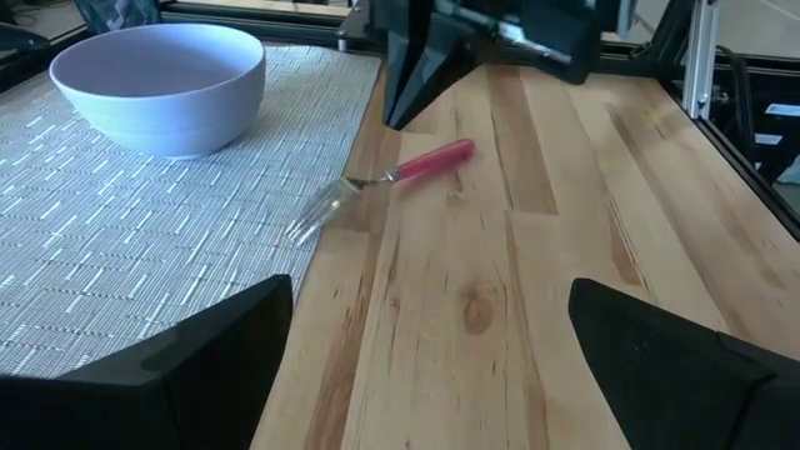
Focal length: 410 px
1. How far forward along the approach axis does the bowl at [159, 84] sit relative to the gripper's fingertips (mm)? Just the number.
299
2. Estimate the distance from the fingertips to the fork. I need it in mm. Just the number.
235
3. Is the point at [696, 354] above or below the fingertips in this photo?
below
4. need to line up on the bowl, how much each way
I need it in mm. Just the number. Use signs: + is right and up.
[-238, 54]
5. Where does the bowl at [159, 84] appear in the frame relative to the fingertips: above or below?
above
